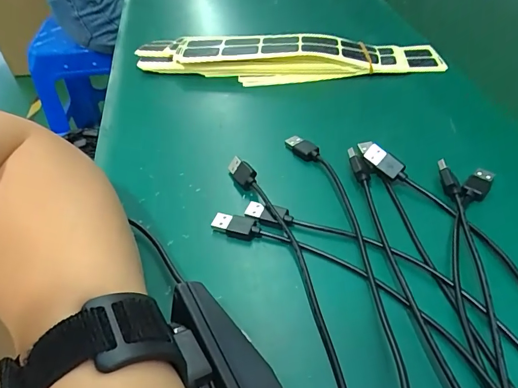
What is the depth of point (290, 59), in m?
0.396
